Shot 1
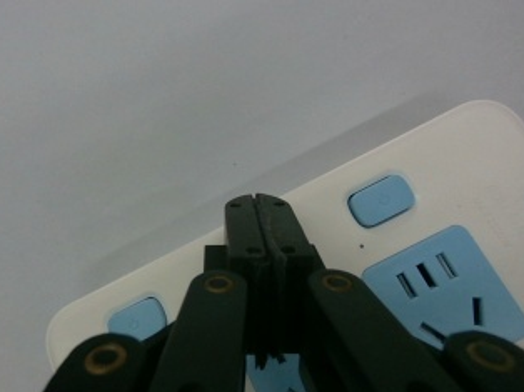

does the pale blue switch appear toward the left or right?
Right.
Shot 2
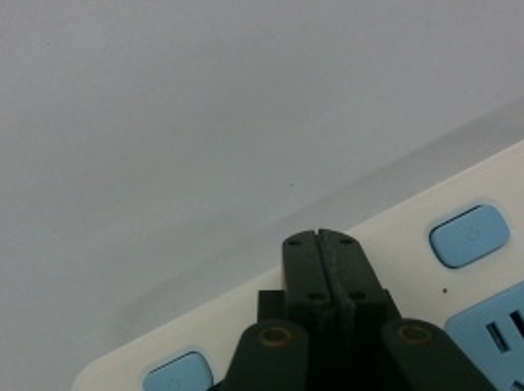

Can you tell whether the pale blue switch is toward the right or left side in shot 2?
Right.
